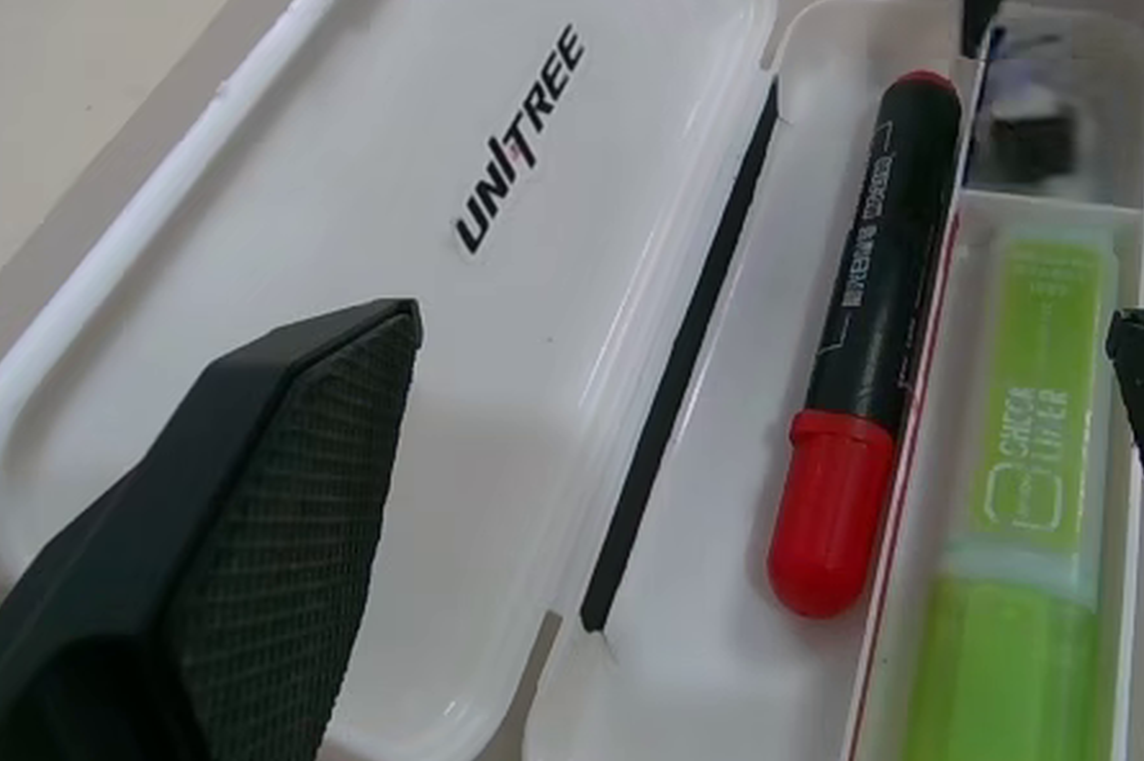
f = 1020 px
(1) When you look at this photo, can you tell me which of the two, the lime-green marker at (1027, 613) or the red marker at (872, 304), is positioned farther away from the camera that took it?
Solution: The red marker is the more distant one.
